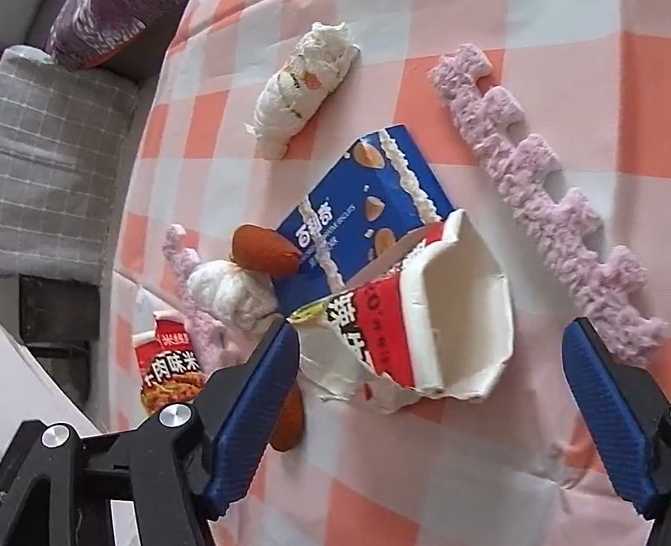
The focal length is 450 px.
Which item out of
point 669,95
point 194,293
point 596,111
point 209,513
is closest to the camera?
point 209,513

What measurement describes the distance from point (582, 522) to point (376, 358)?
0.357ft

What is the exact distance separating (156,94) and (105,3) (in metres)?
0.55

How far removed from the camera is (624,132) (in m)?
0.13

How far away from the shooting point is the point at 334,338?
0.17 meters

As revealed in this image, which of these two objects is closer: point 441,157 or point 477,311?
point 477,311

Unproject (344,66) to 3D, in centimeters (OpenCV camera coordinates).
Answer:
(0.2, -11.5, 23.5)

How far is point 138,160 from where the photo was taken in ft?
1.50

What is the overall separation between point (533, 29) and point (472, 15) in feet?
0.12

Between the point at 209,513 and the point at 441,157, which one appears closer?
the point at 209,513

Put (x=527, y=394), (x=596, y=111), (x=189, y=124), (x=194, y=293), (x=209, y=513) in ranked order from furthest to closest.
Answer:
1. (x=189, y=124)
2. (x=194, y=293)
3. (x=527, y=394)
4. (x=596, y=111)
5. (x=209, y=513)

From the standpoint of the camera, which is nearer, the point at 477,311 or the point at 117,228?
the point at 477,311

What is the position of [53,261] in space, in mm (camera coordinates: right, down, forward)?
(-919, -1, 1238)

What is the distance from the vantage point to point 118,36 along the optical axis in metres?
0.87

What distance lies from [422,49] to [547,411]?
18.0 centimetres

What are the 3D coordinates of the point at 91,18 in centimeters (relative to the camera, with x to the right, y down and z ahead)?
(-61.4, -54.9, 81.8)

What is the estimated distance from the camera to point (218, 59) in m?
0.34

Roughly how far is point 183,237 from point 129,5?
68.2 centimetres

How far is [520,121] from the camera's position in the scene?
0.17 m

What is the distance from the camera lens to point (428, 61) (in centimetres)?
20.2

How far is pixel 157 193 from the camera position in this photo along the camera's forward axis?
15.98 inches

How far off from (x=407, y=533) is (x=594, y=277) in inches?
6.07

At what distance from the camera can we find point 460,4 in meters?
0.19
